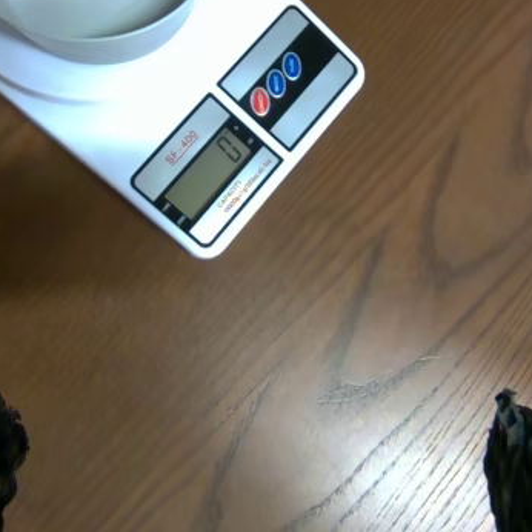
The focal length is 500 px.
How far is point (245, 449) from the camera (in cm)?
27.8
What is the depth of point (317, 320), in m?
0.291
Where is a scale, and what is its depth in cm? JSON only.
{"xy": [191, 123], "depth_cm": 27.1}
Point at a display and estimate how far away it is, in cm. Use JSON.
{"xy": [199, 185], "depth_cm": 27.1}
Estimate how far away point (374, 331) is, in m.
0.295
